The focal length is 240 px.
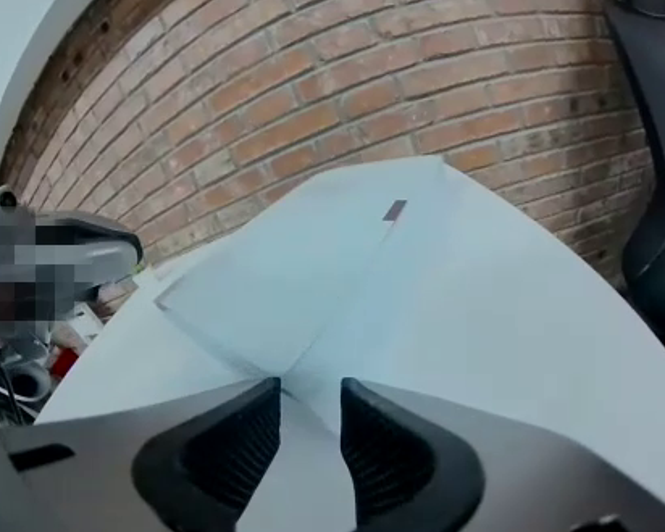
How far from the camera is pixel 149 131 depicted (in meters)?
0.434

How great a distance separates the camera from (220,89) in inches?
15.56

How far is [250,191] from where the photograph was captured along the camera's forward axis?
520 millimetres

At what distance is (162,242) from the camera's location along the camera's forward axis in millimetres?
606

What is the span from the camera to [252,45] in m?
0.351

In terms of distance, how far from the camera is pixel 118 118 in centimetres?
40.8

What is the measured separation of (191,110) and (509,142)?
26.72 inches

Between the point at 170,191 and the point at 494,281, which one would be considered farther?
the point at 170,191

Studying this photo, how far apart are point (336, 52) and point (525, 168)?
18.40 inches

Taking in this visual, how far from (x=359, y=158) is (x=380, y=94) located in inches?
5.21

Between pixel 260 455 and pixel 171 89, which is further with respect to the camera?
pixel 171 89

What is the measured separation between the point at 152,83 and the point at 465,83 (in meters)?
0.650

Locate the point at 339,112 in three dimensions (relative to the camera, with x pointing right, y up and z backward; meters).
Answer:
(0.018, 0.296, -0.424)

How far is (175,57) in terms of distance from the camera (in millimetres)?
348

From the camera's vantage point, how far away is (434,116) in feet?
1.373

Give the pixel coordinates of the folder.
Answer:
[281, 276]

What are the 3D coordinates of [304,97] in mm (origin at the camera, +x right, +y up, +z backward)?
(-50, 324, -410)

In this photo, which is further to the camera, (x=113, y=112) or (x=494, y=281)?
(x=113, y=112)
